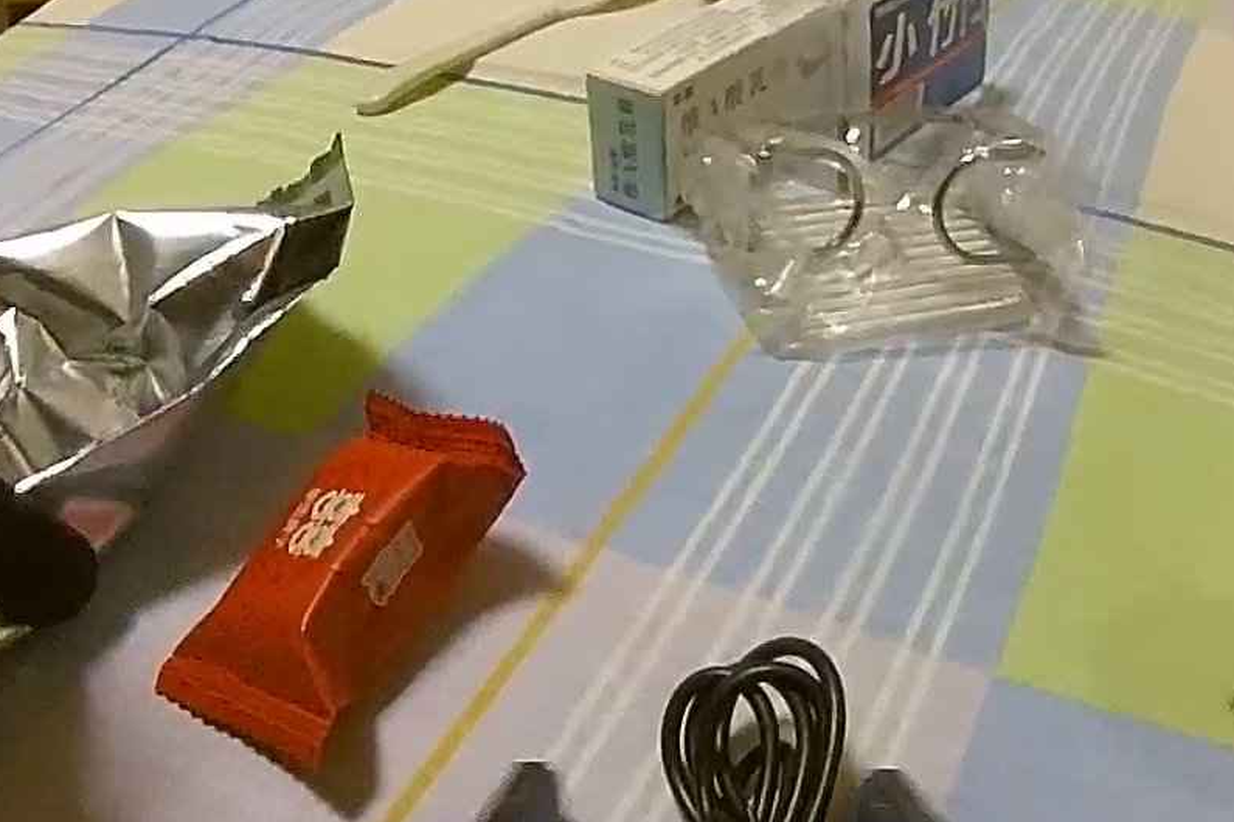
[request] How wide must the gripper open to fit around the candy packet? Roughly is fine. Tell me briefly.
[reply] About 1 in.
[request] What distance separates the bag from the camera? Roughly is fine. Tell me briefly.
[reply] 7 in from the camera.
